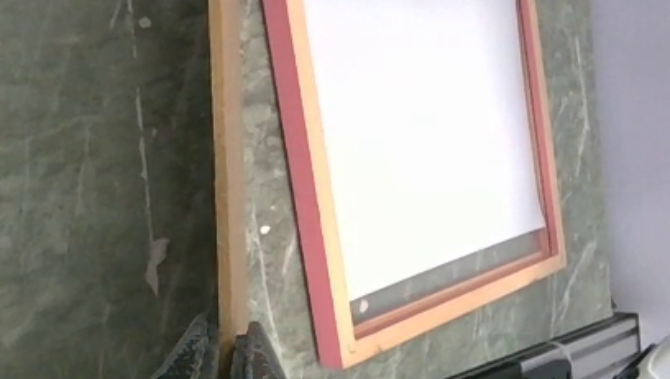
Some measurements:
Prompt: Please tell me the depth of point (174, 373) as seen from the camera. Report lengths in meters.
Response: 0.10 meters or so.

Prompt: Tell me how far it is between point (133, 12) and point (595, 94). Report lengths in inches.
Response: Close to 23 inches.

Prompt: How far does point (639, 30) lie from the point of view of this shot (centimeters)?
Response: Its depth is about 85 centimeters.

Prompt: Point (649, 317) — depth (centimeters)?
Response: 85 centimeters, roughly.

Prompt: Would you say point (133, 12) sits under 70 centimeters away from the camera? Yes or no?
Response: Yes

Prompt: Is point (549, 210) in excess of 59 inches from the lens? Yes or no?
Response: No

